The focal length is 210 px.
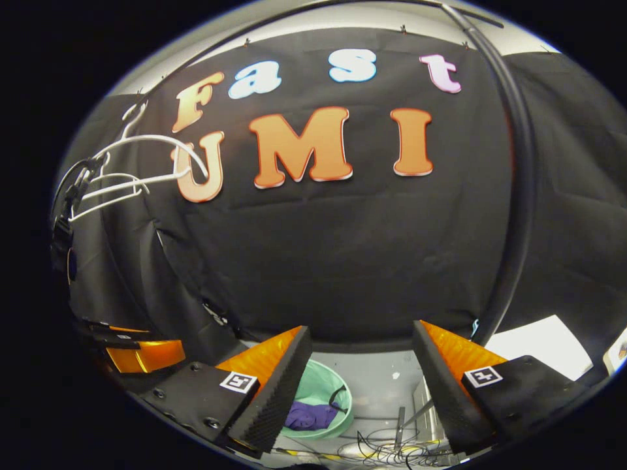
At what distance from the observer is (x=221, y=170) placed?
822 mm

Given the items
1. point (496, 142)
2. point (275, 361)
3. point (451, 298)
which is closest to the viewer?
point (275, 361)

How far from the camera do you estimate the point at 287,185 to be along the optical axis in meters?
0.807

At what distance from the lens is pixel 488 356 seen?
6.5 cm

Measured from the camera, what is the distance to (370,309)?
98.5 cm

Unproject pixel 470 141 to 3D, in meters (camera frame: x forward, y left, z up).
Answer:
(0.612, -0.631, 0.467)

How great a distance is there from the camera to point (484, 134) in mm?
577

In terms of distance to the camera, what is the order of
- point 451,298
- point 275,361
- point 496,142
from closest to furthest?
1. point 275,361
2. point 496,142
3. point 451,298

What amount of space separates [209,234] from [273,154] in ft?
1.747

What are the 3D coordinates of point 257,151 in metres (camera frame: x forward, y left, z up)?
(0.772, 0.241, 0.377)

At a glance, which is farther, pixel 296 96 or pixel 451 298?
pixel 451 298

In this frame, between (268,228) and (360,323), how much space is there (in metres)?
0.744

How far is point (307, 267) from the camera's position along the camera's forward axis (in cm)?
93.4

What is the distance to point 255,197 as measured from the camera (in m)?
0.847

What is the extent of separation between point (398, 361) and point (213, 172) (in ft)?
5.001

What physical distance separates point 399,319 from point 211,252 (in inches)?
42.54

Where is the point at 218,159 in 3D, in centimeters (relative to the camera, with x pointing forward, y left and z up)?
(80.1, 43.4, 36.8)

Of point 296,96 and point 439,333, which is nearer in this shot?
point 439,333

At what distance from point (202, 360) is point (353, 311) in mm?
1079

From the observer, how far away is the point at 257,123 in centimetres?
72.6

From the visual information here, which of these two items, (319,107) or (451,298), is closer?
(319,107)

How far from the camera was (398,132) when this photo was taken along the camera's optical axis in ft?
2.185

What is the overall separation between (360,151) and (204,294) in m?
1.248
